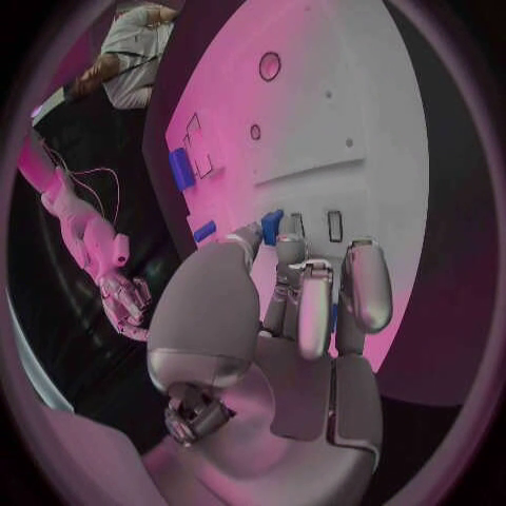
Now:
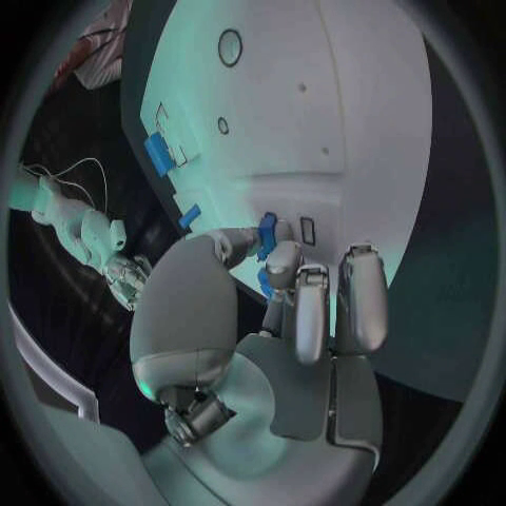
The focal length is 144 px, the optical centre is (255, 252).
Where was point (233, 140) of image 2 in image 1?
[263, 145]
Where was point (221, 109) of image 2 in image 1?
[256, 117]
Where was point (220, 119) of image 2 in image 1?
[254, 126]
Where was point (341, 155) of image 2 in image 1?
[359, 145]
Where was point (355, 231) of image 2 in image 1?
[377, 217]
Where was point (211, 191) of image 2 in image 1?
[231, 204]
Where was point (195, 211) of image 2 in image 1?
[210, 227]
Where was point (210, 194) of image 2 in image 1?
[229, 208]
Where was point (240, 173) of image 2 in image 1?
[268, 176]
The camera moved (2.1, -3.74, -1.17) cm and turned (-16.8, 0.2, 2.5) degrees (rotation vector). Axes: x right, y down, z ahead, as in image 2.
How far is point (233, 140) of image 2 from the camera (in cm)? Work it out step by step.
In image 1: (263, 145)
Lens distortion: too large to triangulate
Depth ~ 10.1 cm
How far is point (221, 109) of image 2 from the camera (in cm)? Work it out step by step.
In image 1: (256, 117)
Lens distortion: too large to triangulate
Depth ~ 8.7 cm
